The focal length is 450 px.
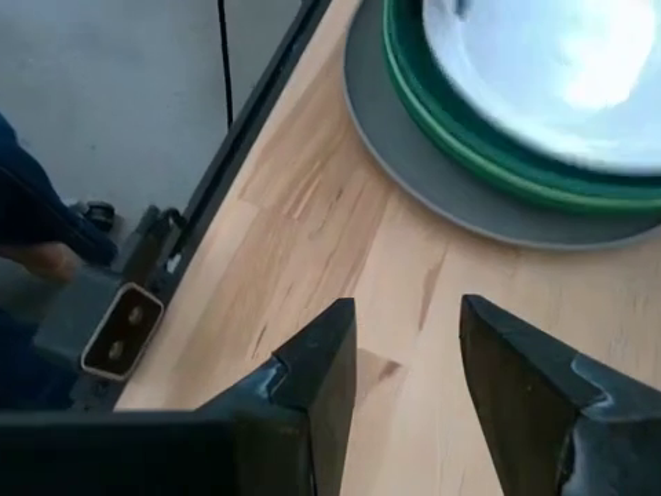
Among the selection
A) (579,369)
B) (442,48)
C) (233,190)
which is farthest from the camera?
(233,190)

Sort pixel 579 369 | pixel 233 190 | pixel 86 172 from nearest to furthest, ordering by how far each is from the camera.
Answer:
1. pixel 579 369
2. pixel 233 190
3. pixel 86 172

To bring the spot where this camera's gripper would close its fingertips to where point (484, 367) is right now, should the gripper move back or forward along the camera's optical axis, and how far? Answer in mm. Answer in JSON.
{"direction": "back", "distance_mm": 22}

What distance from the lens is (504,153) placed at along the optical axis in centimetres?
22.9

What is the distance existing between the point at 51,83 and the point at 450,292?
51.63 inches

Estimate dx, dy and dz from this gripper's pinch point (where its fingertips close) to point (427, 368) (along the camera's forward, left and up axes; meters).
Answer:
(0.136, -0.035, -0.049)

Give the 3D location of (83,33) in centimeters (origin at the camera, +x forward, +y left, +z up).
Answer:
(126.1, 67.2, 58.5)

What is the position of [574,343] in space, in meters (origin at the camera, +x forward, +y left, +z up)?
(0.246, -0.141, -0.055)

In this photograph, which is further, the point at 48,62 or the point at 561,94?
the point at 48,62

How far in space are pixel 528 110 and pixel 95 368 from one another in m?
0.260

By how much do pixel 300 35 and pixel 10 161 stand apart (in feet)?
1.537

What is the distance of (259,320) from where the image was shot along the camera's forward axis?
0.840ft

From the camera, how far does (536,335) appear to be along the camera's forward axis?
0.259ft

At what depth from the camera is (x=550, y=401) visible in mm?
62

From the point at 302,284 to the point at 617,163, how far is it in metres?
0.184

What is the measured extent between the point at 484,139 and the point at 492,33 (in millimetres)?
91

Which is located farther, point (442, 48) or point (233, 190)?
point (233, 190)

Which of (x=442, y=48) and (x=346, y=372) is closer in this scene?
(x=346, y=372)

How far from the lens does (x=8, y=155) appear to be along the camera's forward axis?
0.594 metres

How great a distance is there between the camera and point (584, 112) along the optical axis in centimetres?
25.3

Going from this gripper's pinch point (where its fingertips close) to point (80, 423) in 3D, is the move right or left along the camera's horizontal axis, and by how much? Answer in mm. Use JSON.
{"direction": "left", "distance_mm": 38}

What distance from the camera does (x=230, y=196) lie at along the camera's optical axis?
0.284 m

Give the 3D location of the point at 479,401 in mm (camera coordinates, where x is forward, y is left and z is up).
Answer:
(89, -31, -32)

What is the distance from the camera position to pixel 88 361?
20.5 centimetres

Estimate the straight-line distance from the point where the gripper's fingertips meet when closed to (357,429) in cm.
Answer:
14.7

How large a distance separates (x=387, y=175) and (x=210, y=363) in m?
0.155

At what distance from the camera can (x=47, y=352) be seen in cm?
20.3
